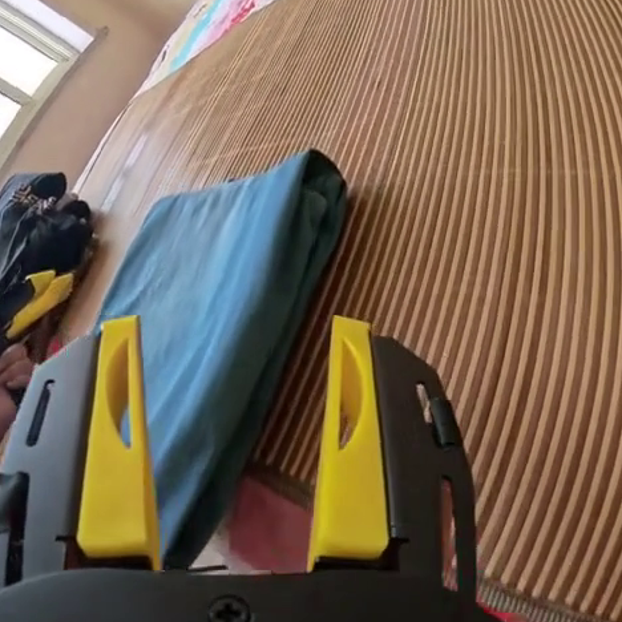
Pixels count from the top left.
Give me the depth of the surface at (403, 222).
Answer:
0.264 meters
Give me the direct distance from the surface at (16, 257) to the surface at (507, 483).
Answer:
0.739 meters
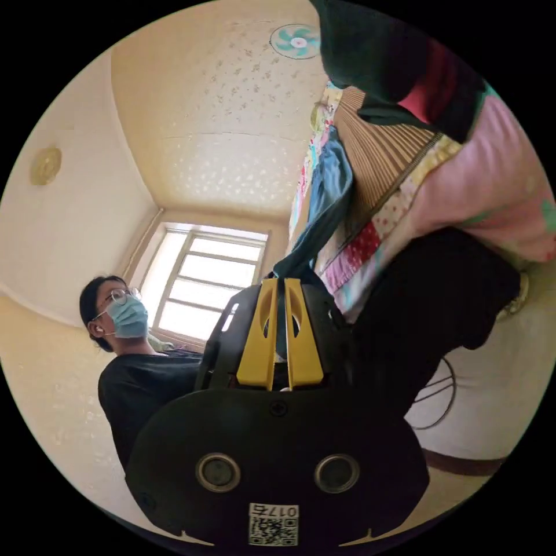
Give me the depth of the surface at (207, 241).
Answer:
2.566 meters
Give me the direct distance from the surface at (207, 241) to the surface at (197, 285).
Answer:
0.792 meters
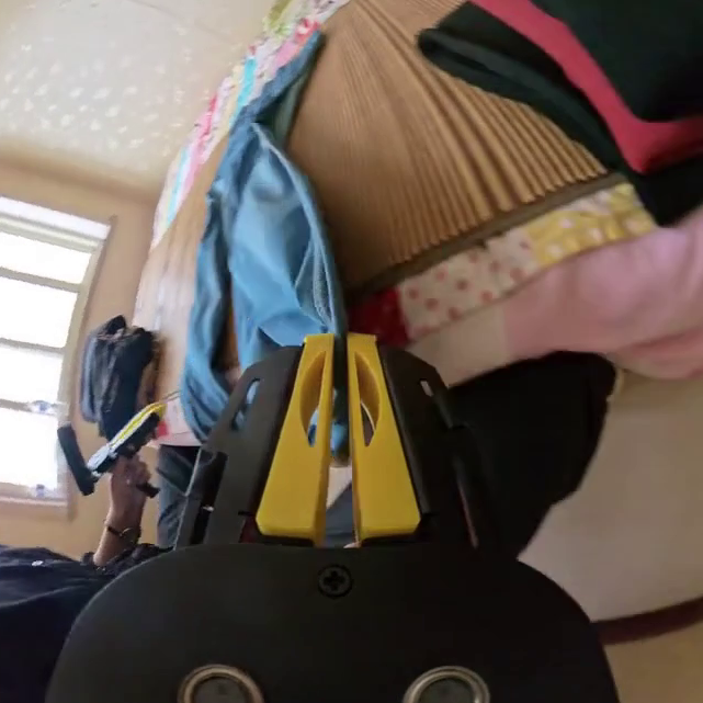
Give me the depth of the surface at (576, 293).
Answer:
0.162 meters
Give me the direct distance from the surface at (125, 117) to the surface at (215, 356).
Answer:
1.864 meters
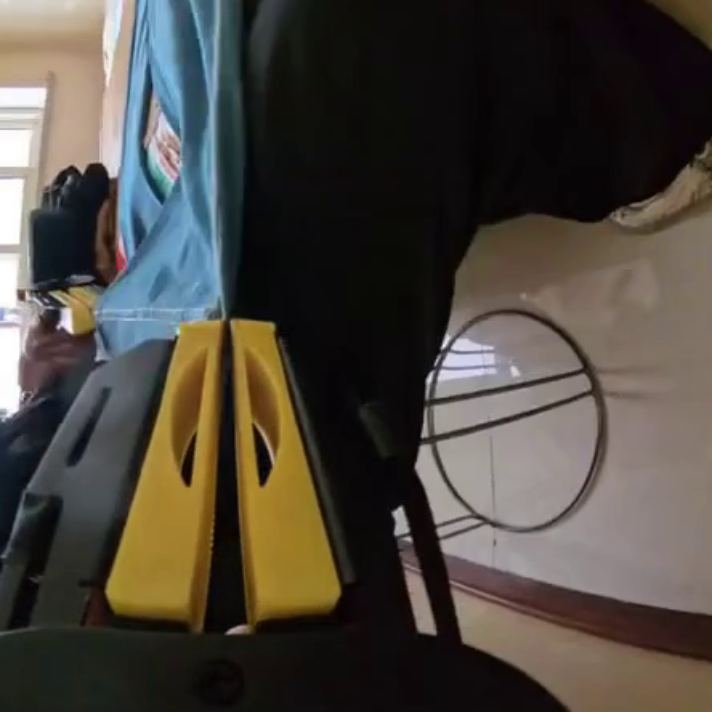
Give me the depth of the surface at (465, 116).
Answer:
0.221 meters
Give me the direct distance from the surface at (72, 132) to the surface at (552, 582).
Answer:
2.480 meters
